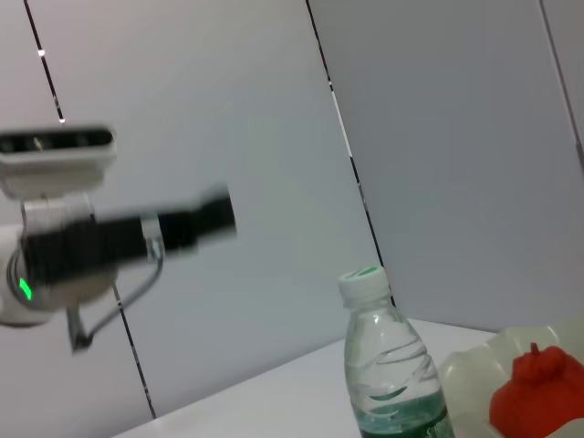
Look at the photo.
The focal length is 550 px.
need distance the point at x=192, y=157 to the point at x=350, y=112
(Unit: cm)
25.7 cm
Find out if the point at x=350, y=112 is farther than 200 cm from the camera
no
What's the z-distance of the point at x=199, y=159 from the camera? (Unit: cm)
82.7 cm
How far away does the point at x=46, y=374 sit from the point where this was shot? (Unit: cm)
75.3 cm
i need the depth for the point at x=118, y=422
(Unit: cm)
78.2 cm
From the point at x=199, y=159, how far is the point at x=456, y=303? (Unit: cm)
42.7 cm
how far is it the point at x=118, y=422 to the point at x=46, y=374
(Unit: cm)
11.9 cm
